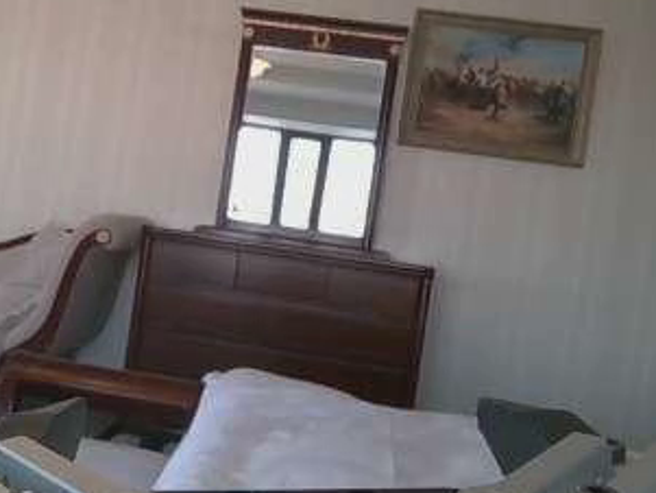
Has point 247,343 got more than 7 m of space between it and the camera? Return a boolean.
false
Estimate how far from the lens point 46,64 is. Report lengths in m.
3.83 m
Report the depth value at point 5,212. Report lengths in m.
3.85 m
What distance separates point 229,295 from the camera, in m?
3.40 m
